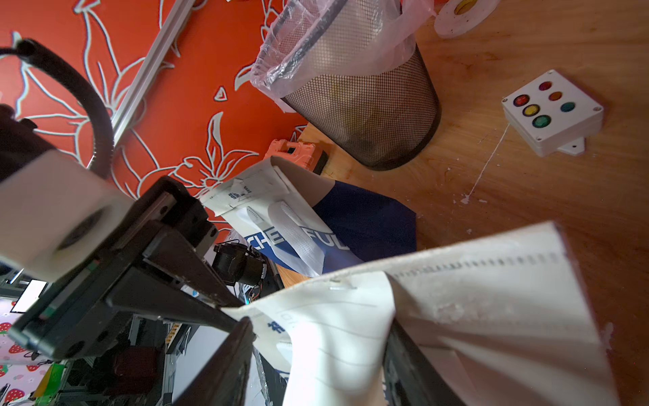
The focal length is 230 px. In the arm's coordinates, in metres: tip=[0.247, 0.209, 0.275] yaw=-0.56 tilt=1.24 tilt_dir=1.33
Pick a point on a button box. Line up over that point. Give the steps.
Button box: at (551, 112)
Where the gripper would land: (319, 327)
Gap right in the picture ≈ 0.169 m
Gap up in the picture ≈ 0.219 m
Picture right, in the arm's axes = (cos(yaw), sin(yaw)) = (cos(-0.56), sin(-0.56)) = (0.847, -0.531)
Picture up, in the arm's axes = (-sin(yaw), cos(yaw)) = (0.531, 0.847)
Move = gap right × picture right + gap up × picture up = 0.169 × (0.847, -0.531) + 0.219 × (0.531, 0.847) = (0.259, 0.096) m
New position = tip + move = (0.247, 0.209) + (0.259, 0.096) = (0.506, 0.305) m
Length of the move = √(0.259² + 0.096²) = 0.276 m
Lined up before moving (within 0.02 m)? 0.276 ≥ 0.02, so no
